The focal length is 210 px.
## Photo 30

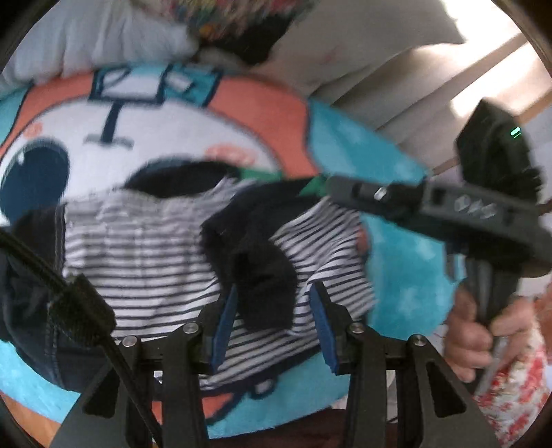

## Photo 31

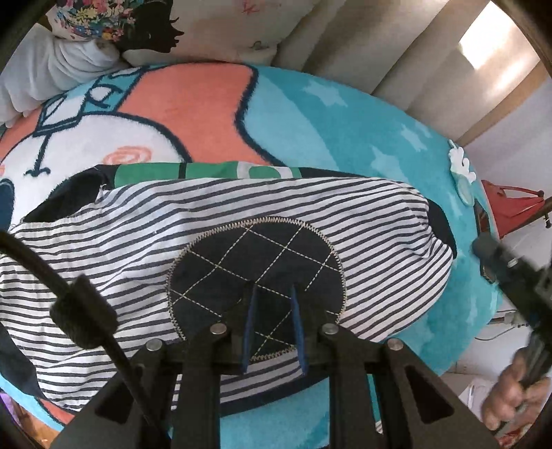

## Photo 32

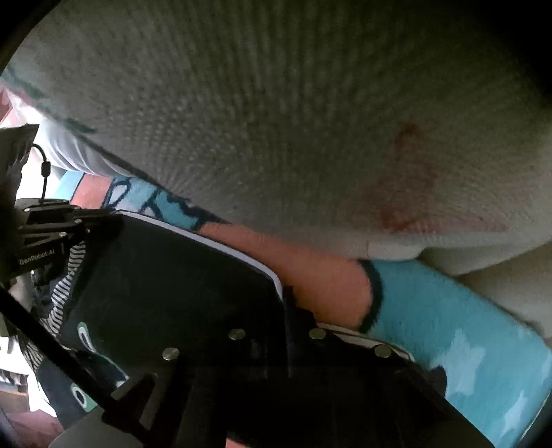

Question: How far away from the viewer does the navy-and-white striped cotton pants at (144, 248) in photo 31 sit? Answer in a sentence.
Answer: The navy-and-white striped cotton pants at (144, 248) in photo 31 has a depth from the camera of 4.2 inches.

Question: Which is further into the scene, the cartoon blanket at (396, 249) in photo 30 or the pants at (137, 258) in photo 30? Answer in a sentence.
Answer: As for the cartoon blanket at (396, 249) in photo 30 and the pants at (137, 258) in photo 30, the farther away is the cartoon blanket.

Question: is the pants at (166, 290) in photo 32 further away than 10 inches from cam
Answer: No

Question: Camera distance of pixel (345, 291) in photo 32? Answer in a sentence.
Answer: Seen from the camera, pixel (345, 291) in photo 32 lies at a depth of 5.6 inches.

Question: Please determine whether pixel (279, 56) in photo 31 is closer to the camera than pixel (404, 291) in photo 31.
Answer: No

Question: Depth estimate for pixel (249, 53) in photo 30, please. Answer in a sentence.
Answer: Along the camera's viewing axis, pixel (249, 53) in photo 30 is 7.1 inches out.

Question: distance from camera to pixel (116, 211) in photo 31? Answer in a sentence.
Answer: Pixel (116, 211) in photo 31 lies at roughly 4.2 inches from the camera.

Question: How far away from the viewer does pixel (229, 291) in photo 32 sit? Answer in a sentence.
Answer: Looking through the camera, pixel (229, 291) in photo 32 is about 5.7 inches away.

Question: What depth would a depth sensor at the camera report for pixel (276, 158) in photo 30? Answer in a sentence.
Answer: The camera sees pixel (276, 158) in photo 30 at a depth of 8.4 inches.

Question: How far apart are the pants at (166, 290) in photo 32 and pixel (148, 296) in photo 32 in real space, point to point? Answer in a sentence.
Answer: The distance from the pants at (166, 290) in photo 32 to pixel (148, 296) in photo 32 is 0.7 inches.

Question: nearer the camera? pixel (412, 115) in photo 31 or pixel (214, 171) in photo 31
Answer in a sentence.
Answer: Between pixel (412, 115) in photo 31 and pixel (214, 171) in photo 31, the one more in the foreground is pixel (214, 171) in photo 31.

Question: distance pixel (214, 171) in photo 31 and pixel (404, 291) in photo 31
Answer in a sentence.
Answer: The distance of pixel (214, 171) in photo 31 from pixel (404, 291) in photo 31 is about 6.3 inches.

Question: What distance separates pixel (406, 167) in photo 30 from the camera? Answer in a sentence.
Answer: The depth of pixel (406, 167) in photo 30 is 15.7 inches.

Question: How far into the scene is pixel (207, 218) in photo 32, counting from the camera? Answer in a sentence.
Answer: Pixel (207, 218) in photo 32 appears at a camera distance of 7.1 inches.

